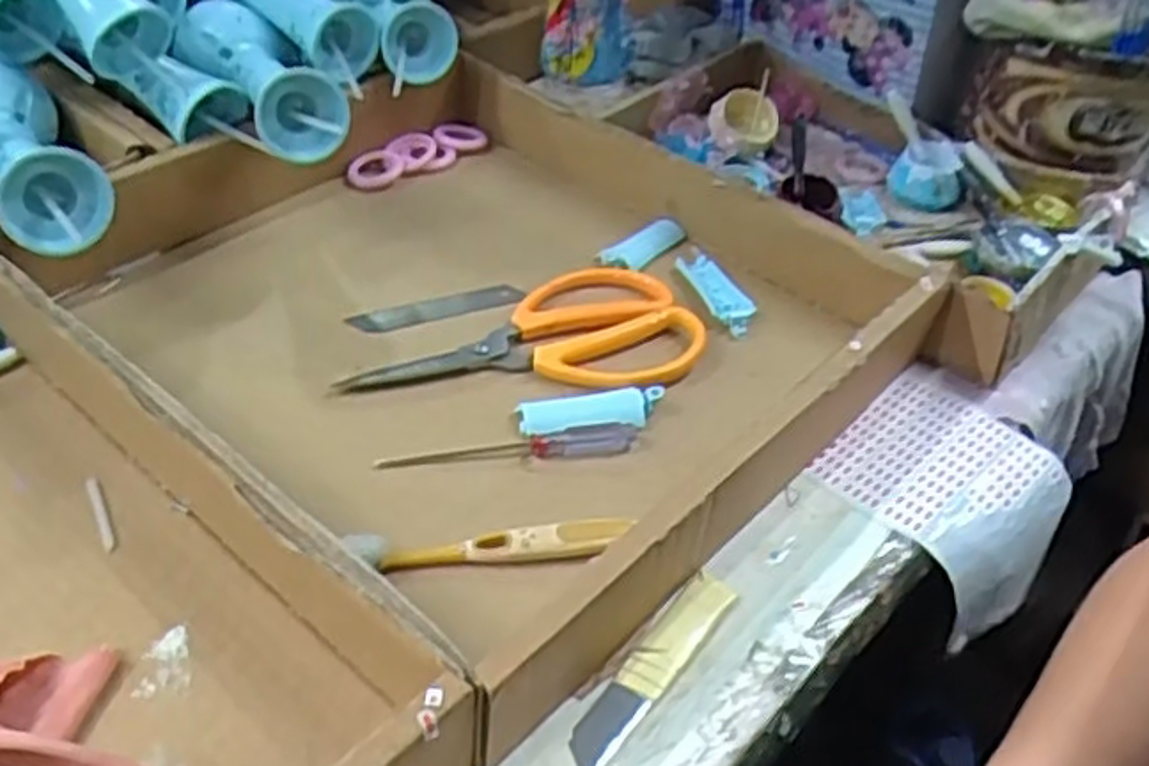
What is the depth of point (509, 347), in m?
0.540
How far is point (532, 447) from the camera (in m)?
0.473
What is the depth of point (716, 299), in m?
0.578
